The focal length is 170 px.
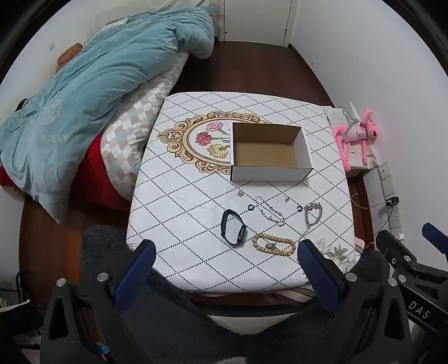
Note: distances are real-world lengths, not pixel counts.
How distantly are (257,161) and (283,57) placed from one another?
1.905 metres

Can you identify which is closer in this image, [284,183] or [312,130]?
[284,183]

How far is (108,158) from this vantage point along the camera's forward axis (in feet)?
1.304

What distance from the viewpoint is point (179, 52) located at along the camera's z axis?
0.673 meters

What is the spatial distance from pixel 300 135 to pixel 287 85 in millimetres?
1212

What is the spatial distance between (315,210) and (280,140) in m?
0.204

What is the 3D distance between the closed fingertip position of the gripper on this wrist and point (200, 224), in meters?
0.238

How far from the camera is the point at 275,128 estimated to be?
39.1 cm

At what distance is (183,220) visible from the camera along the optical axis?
362mm

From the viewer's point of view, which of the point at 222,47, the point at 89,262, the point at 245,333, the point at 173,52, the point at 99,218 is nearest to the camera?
the point at 89,262

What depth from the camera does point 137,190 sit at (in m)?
0.385

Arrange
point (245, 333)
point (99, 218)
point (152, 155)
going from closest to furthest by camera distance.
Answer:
1. point (245, 333)
2. point (152, 155)
3. point (99, 218)

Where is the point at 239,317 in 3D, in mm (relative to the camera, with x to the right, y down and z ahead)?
(31, 279, 302)

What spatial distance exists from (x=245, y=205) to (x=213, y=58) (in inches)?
68.34

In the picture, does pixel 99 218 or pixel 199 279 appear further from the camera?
pixel 99 218

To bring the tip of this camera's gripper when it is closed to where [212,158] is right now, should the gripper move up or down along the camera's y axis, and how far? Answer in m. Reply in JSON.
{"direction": "up", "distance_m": 0.112}

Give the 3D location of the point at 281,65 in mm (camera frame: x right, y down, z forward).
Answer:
(583, -1313, 1385)

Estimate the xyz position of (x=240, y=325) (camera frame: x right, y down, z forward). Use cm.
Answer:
(3.3, 29.7, 29.0)

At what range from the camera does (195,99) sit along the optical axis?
1.656 ft

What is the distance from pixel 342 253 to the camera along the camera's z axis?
331 mm

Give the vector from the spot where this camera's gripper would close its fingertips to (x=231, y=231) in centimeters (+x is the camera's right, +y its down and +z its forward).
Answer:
(1.3, 5.2, 22.5)

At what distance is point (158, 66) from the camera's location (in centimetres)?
47.4

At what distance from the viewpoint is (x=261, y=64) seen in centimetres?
137.1

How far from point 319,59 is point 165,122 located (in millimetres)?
1577

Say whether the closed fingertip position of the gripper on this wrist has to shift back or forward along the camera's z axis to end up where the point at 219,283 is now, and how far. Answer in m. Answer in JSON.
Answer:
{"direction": "forward", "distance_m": 0.184}

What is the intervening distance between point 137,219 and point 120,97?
0.396 metres

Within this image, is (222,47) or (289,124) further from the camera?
(222,47)
